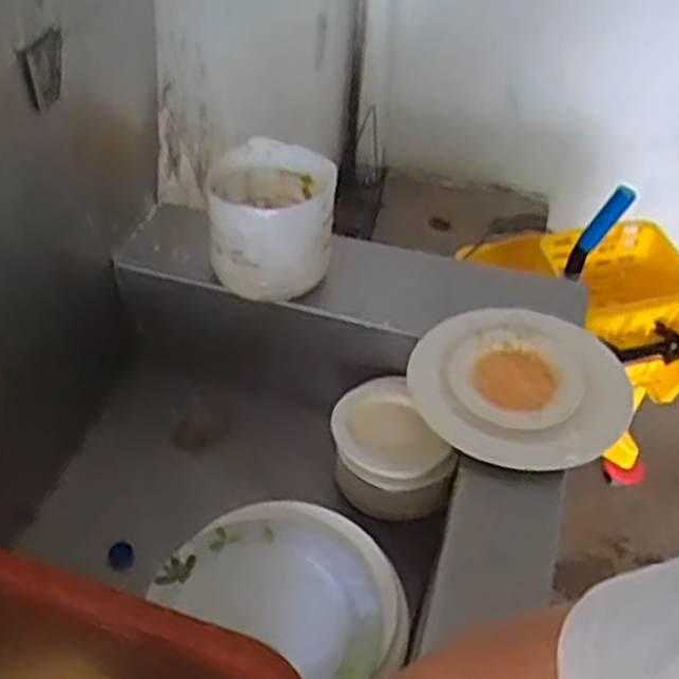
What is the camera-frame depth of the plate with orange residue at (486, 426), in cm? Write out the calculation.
Edges: (408, 389), (632, 389)
True size parallel to the image plane ~ 25.8 cm
Size in pixels = 632 - 408 = 224 px
Focal length ~ 830 px
Distance = focal length * true size / size in pixels = 830 * 25.8 / 224 = 95.6 cm
